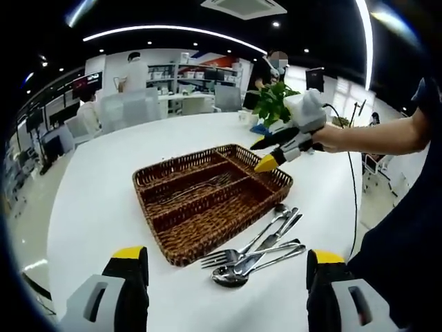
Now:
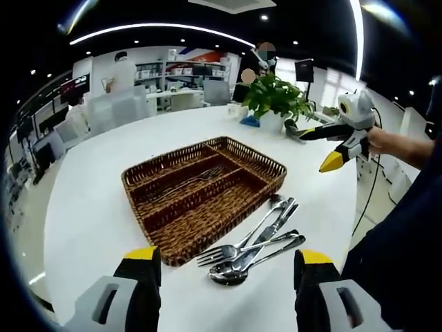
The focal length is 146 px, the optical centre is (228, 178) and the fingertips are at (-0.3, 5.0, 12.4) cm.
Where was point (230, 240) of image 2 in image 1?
[234, 245]
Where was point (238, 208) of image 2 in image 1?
[243, 215]
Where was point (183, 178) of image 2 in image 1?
[192, 182]
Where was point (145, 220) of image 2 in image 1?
[154, 221]
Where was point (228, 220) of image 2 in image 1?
[234, 226]
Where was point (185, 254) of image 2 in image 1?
[191, 255]
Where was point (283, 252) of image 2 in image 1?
[284, 260]
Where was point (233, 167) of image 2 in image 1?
[241, 175]
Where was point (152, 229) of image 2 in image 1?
[160, 230]
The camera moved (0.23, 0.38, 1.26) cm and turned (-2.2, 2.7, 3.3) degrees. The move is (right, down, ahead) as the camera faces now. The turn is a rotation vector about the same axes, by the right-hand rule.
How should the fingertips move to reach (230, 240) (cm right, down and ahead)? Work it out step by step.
Match in image 1: (234, 245)
Lens distortion: small
Corrected for the turn = (234, 245) rotated by (2.2, -2.7, -3.3) degrees = (231, 238)
Parallax in y = 238 - 240 = -2 px, too small to triangulate
Depth by eye ≈ 24.5 cm
Right of the camera ≈ 0.3 cm
Down from the camera ≈ 10.9 cm
Offset = (right, down, depth) - fingertips = (0.3, 10.9, 24.5) - (-0.3, 5.0, 12.4) = (0.6, 5.9, 12.1) cm
Between the fingers? no
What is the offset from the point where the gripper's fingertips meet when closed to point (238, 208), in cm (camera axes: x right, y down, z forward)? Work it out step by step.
Match in image 1: (243, 215)
Lens distortion: small
Corrected for the turn = (243, 215) rotated by (2.2, -2.7, -3.3) degrees = (238, 208)
Parallax in x = 238 - 238 = 0 px, too small to triangulate
Depth by eye ≈ 24.0 cm
Right of the camera = (x - centre x) · depth / focal length = (238 - 228) · 24.0 / 146 = 1.6 cm
Down from the camera = (y - centre y) · depth / focal length = (208 - 178) · 24.0 / 146 = 4.9 cm
Offset = (right, down, depth) - fingertips = (1.6, 4.9, 24.0) - (-0.3, 5.0, 12.4) = (1.9, -0.1, 11.6) cm
Between the fingers? no
